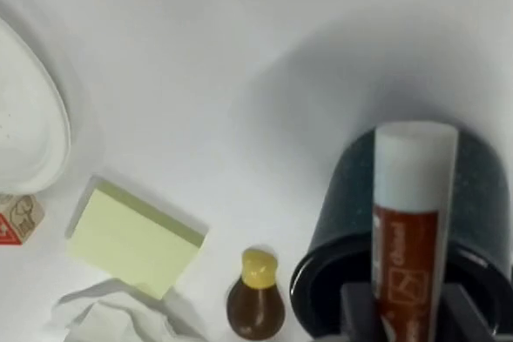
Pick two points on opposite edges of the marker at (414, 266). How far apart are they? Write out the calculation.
Actual size: about 1.7 cm
Opposite edges: (371, 262), (444, 269)
Size in pixels = sqrt((444 - 371)^2 + (269 - 262)^2) = 73 px
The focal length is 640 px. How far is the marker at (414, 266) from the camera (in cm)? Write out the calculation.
Depth = focal length * actual size / size in pixels = 640 * 1.7 / 73 = 14.9 cm
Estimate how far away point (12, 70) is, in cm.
35.9
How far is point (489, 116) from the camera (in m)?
0.312
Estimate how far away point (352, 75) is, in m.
0.313
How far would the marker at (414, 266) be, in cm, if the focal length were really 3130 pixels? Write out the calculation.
Depth = focal length * actual size / size in pixels = 3130 * 1.7 / 73 = 72.9 cm
